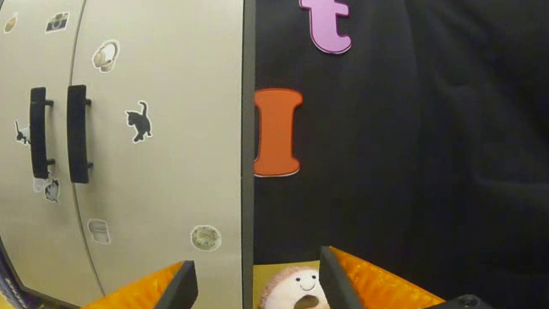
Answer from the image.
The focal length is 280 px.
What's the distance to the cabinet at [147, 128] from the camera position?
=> 13 inches
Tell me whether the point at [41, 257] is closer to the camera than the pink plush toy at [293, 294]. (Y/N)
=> Y
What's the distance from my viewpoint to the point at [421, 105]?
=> 39 inches
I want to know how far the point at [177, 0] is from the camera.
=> 13 inches
